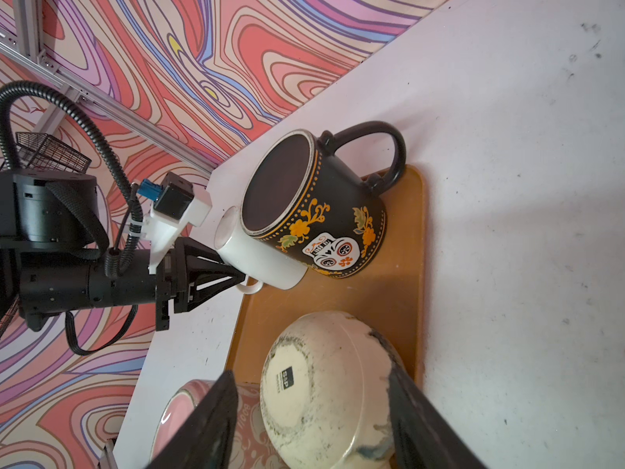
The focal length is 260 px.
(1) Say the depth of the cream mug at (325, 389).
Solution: 15.1 cm
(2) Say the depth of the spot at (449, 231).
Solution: 22.6 cm
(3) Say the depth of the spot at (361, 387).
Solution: 15.3 cm
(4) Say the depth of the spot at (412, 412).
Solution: 7.3 cm
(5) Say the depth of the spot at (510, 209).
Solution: 19.9 cm
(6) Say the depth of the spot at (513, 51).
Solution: 24.6 cm
